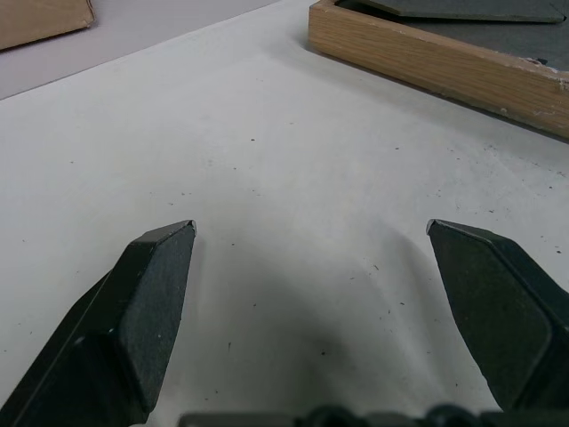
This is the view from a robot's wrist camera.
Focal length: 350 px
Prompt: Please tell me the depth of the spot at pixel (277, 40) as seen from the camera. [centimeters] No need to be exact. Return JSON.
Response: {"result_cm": 22}

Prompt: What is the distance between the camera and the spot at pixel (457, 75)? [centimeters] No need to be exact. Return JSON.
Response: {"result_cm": 16}

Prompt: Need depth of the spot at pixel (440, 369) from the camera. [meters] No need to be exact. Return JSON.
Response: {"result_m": 0.09}

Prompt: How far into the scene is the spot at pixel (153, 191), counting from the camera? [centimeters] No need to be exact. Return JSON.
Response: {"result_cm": 14}

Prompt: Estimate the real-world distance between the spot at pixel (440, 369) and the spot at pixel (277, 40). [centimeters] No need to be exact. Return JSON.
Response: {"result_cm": 20}

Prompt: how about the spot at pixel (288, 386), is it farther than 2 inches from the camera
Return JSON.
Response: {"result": true}

